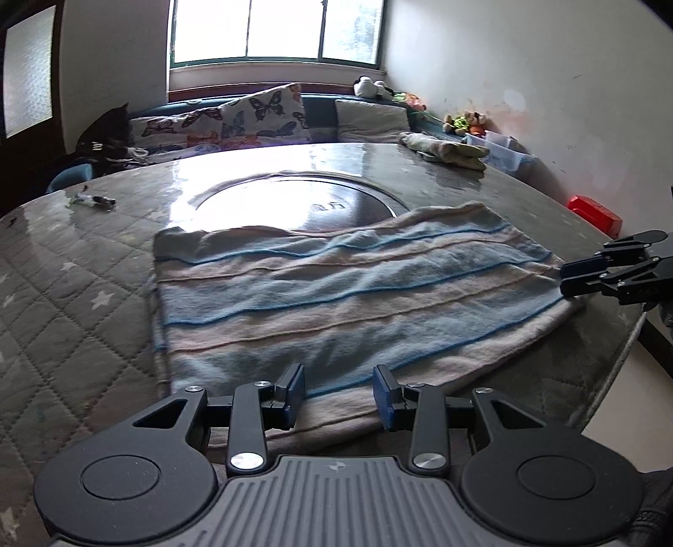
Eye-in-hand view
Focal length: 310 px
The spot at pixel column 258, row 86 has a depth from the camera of 80 inches.
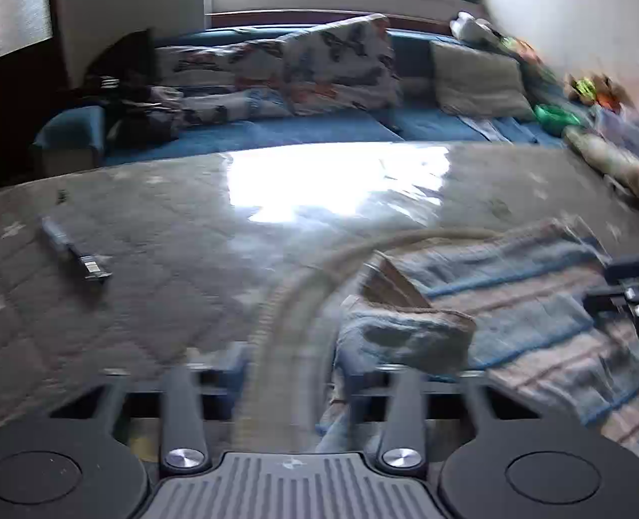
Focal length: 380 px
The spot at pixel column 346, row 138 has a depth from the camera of 53 inches.
